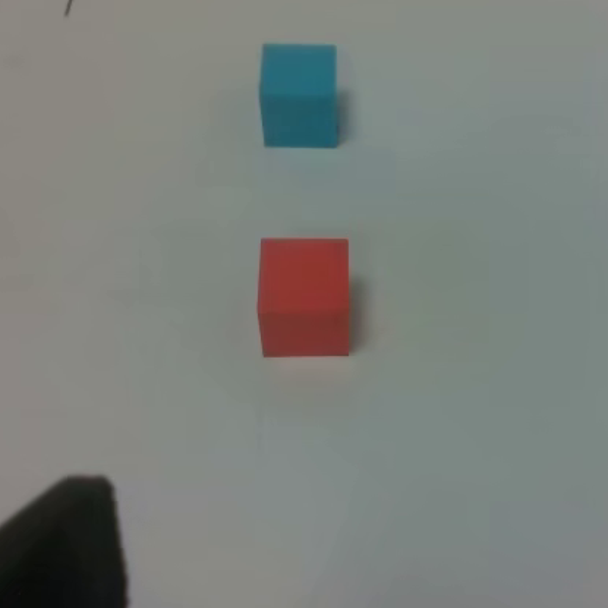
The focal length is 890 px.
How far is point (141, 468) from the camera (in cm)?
38.0
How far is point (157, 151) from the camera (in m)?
0.497
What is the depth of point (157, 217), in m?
0.468
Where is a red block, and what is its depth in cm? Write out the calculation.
Pixel: (302, 271)
Edge pixels: (304, 239), (304, 355)
Size in pixels = 355 - 239 = 116 px
Real size: about 5.4 cm
Distance = focal length * real size / size in pixels = 890 * 5.4 / 116 = 41.4 cm
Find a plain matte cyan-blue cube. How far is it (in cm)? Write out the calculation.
Pixel: (299, 73)
Edge pixels: (298, 44), (298, 147)
Size in pixels = 147 - 44 = 103 px
Real size: about 5.5 cm
Distance = focal length * real size / size in pixels = 890 * 5.5 / 103 = 47.5 cm
